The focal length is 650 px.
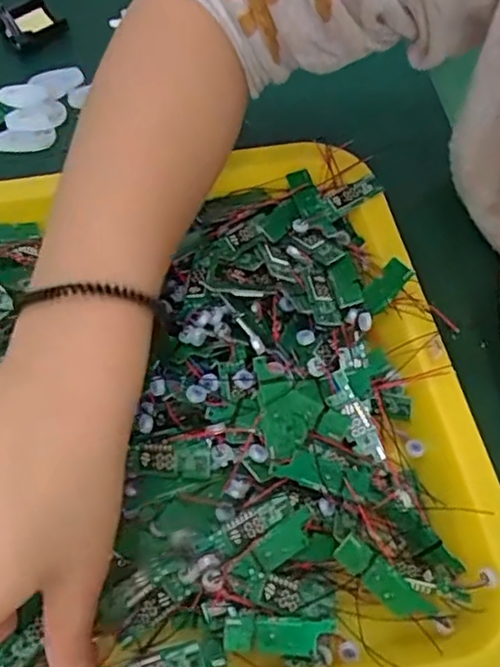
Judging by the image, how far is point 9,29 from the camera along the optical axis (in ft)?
1.35

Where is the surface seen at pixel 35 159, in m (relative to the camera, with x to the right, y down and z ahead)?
(-0.127, -0.103, 0.374)

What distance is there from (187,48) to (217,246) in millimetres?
91

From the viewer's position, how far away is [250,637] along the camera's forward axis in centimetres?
25.1

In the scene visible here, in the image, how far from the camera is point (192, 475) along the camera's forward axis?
26.7 centimetres

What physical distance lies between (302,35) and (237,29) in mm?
32

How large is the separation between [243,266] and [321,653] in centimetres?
16.9

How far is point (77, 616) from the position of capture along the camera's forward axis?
0.749 feet

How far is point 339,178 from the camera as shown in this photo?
1.111 ft

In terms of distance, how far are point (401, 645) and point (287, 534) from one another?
6.1 cm

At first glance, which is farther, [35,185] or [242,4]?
[35,185]

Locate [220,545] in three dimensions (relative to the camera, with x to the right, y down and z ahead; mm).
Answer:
(-12, 84, 260)

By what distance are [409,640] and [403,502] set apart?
53 mm

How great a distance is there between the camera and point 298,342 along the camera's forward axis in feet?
0.98

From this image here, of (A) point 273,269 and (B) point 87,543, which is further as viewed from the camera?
(A) point 273,269

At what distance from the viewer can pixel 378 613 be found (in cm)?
26.1

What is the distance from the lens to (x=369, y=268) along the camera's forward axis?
323 mm

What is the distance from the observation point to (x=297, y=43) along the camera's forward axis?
25.8cm

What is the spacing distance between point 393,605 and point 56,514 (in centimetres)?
13.5

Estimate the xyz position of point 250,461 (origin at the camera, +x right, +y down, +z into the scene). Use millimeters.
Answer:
(0, 52, 264)

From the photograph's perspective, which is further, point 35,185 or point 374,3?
point 35,185

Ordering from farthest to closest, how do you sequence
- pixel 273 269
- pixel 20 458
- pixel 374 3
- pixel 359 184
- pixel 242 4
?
pixel 359 184
pixel 273 269
pixel 242 4
pixel 374 3
pixel 20 458

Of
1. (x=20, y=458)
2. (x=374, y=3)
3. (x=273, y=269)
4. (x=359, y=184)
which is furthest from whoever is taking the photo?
(x=359, y=184)
